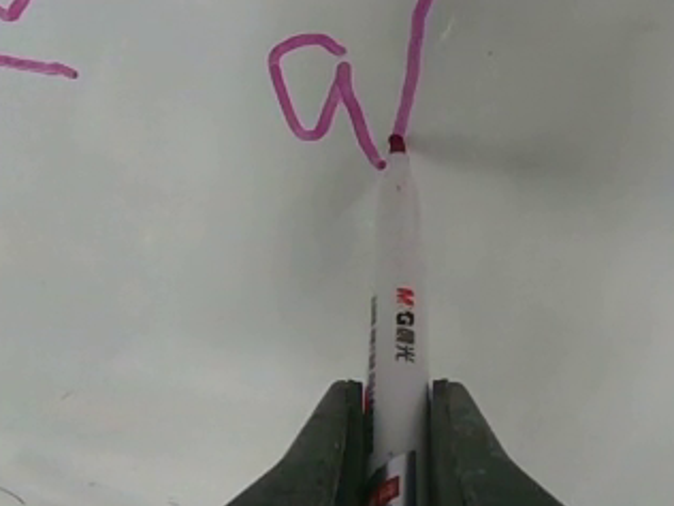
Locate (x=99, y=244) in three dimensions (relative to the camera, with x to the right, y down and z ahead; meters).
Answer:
(-0.056, -0.002, 0.225)

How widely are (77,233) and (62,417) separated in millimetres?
82

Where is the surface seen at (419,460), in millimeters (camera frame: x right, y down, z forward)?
(11, 27, 118)

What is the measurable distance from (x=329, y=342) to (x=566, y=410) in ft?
0.205

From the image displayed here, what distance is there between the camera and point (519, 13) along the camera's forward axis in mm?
161

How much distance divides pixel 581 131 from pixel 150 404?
6.01 inches

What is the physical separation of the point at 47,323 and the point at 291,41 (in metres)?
0.118

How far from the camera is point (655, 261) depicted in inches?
7.50

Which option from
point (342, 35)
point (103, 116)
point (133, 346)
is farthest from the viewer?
point (133, 346)

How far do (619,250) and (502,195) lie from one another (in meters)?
0.028

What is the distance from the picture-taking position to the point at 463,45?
0.550 feet

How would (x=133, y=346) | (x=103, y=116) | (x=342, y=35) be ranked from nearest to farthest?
(x=342, y=35), (x=103, y=116), (x=133, y=346)

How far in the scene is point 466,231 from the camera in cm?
19.7

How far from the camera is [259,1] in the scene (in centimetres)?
17.1

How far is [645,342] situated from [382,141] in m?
0.078

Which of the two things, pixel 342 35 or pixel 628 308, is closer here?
pixel 342 35

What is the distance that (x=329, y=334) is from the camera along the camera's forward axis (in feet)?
0.751

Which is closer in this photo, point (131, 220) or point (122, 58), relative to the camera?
point (122, 58)

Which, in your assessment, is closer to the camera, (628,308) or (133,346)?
(628,308)

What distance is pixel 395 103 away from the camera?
0.587ft

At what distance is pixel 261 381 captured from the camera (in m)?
0.248

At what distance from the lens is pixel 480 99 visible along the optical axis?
174 mm

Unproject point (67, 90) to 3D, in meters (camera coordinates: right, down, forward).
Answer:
(-0.055, -0.033, 0.195)
